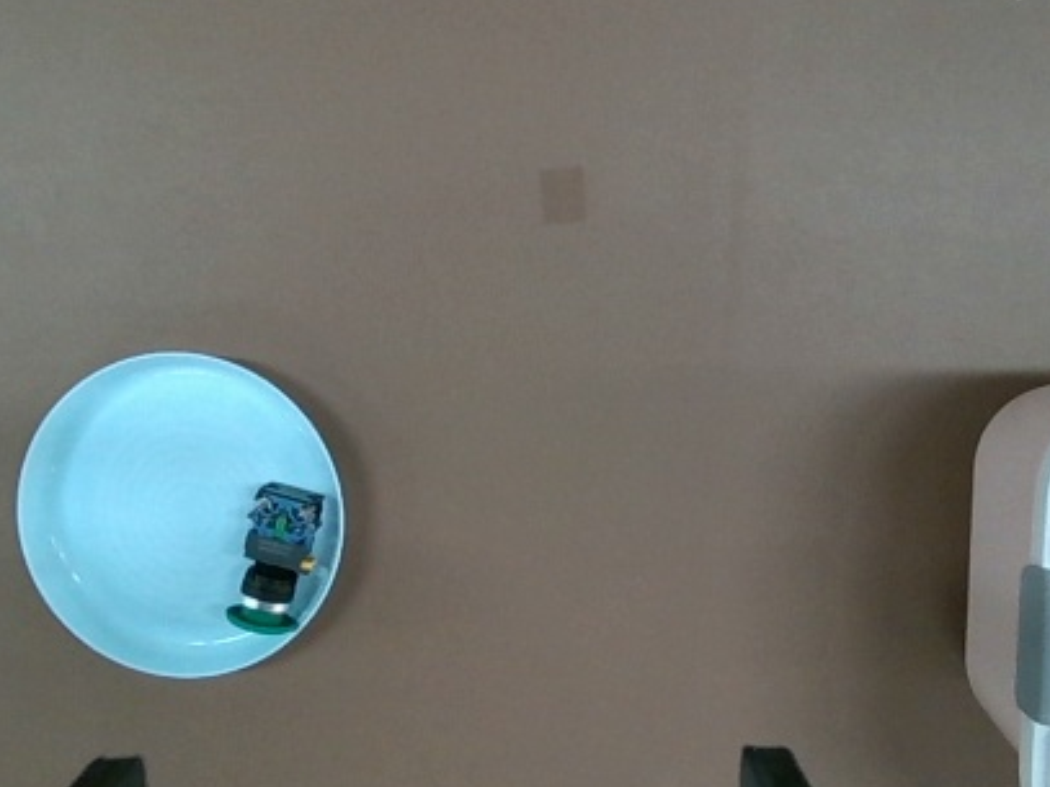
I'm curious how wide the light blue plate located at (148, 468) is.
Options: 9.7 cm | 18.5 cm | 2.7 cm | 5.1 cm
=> 18.5 cm
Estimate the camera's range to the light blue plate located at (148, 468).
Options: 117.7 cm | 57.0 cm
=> 57.0 cm
